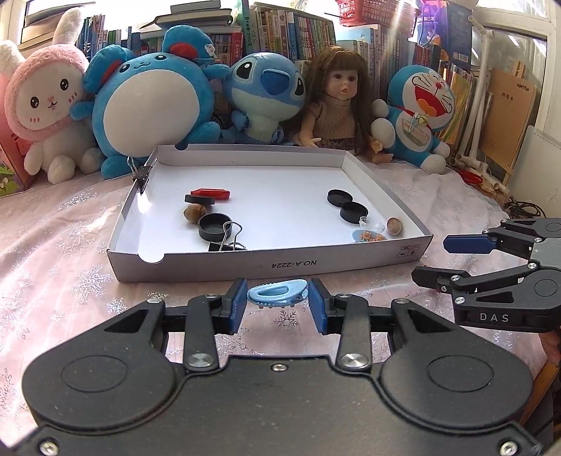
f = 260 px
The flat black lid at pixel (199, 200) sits 261 millimeters from the camera.
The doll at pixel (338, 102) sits 438 millimeters from the camera.
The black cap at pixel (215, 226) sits 251 millimeters from the camera.
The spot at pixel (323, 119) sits 451 millimeters from the camera.
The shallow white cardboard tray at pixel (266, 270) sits 203 millimeters from the camera.
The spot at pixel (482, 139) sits 588 millimeters from the camera.
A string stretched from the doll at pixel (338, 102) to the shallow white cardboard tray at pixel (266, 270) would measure 368 millimeters.
